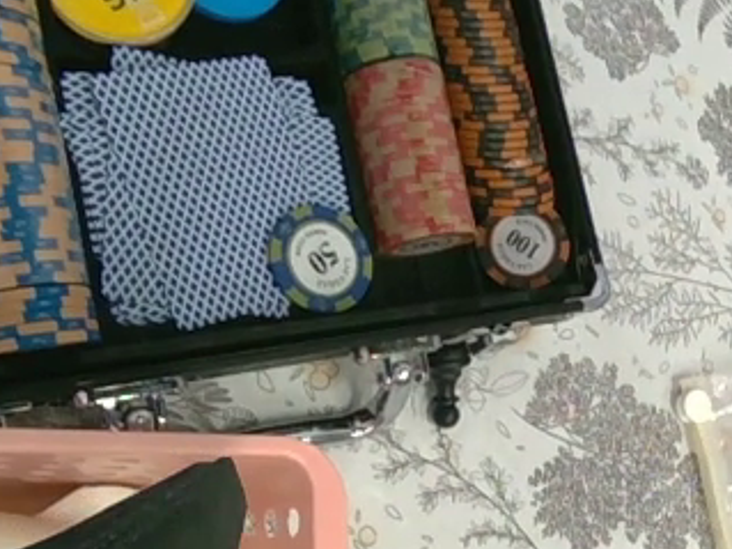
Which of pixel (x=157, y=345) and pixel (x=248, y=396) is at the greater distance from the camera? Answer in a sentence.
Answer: In this photo, of pixel (x=157, y=345) and pixel (x=248, y=396), the more distant one is pixel (x=248, y=396).
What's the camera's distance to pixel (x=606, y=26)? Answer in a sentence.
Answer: The depth of pixel (x=606, y=26) is 49.7 cm.
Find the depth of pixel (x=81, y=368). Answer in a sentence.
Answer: Pixel (x=81, y=368) appears at a camera distance of 31.1 cm.
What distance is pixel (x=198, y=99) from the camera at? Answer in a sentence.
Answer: The distance from the camera to pixel (x=198, y=99) is 35.9 cm.
